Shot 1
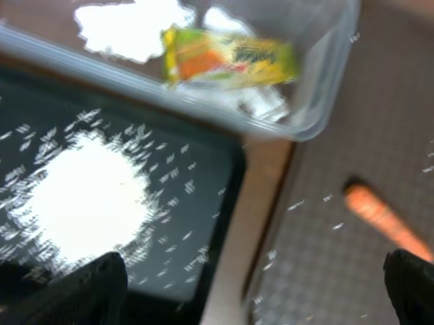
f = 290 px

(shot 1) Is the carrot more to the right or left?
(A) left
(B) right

(B) right

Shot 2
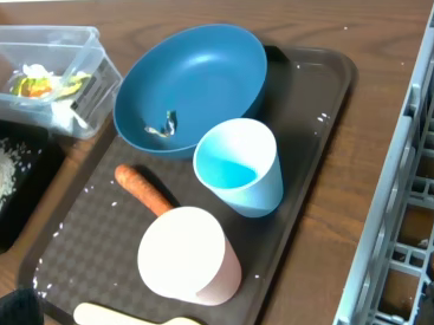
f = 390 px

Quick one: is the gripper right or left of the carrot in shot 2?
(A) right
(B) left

(A) right

